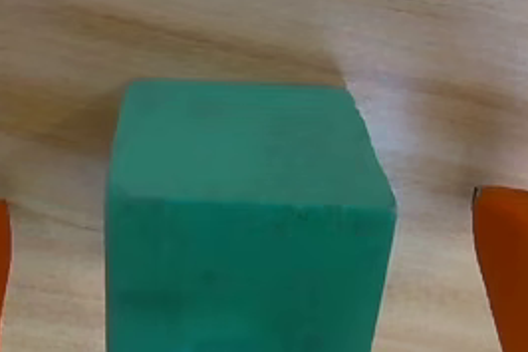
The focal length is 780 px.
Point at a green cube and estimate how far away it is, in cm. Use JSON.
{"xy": [247, 247], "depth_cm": 10.7}
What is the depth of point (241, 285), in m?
0.109
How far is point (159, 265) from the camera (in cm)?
10.8
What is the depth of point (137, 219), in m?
0.105
